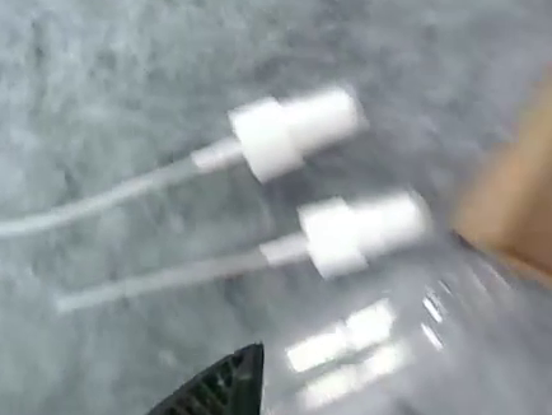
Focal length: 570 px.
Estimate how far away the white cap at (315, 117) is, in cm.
20.2
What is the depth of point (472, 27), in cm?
19.9
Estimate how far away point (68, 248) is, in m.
0.222
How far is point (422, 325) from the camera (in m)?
0.216
